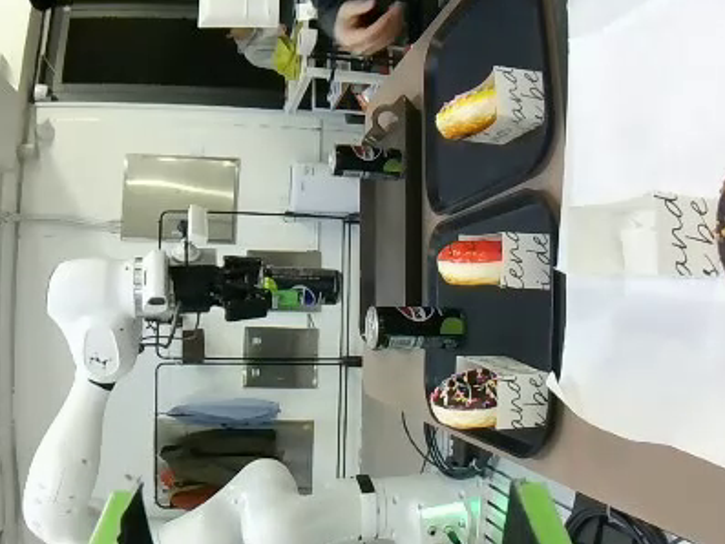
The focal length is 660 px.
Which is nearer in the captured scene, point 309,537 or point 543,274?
point 543,274

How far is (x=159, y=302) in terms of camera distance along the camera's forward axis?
84.2 centimetres

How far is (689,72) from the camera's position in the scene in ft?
1.32

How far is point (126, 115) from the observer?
13.805 ft

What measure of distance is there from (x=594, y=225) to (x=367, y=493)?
705 millimetres

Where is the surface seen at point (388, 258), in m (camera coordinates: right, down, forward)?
(0.044, -0.024, 1.140)

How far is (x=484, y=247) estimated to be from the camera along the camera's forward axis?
2.050 ft

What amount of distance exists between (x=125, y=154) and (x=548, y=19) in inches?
159.08

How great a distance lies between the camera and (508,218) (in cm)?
70.3

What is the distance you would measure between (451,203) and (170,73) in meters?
3.91

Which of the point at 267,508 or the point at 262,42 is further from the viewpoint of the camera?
the point at 262,42

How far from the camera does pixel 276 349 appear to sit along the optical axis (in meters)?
4.04

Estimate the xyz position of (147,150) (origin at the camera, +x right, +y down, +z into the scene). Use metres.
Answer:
(-1.433, -0.830, 4.233)

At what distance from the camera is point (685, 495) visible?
401mm

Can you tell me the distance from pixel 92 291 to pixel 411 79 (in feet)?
1.94

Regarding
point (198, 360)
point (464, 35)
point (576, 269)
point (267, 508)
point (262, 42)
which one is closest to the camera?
point (576, 269)

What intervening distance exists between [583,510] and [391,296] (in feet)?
1.64

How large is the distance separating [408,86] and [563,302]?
580 mm

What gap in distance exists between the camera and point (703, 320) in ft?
1.27

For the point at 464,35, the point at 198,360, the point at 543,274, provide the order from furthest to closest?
the point at 198,360
the point at 464,35
the point at 543,274

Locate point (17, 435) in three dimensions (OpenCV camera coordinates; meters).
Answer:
(-2.327, 1.091, 3.951)

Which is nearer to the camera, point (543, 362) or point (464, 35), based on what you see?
point (543, 362)

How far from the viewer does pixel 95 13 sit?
416.8cm
